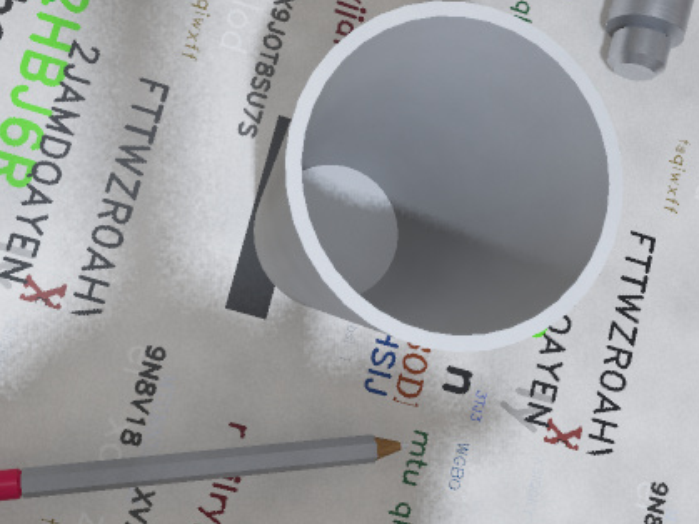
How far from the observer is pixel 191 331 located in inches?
10.70

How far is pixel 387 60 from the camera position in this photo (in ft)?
0.646

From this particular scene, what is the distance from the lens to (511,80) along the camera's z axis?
7.77 inches

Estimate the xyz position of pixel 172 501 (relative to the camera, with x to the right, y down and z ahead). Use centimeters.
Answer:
(-5.1, 6.9, 26.7)

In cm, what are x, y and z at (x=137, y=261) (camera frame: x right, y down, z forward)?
(-6.3, 0.0, 26.9)

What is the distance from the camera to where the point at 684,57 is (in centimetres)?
31.9

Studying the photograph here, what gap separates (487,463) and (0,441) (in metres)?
0.145

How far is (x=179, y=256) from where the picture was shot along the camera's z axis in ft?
0.894

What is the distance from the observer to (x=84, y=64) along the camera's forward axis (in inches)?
10.61

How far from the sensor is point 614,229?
183 millimetres

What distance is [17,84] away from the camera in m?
0.264

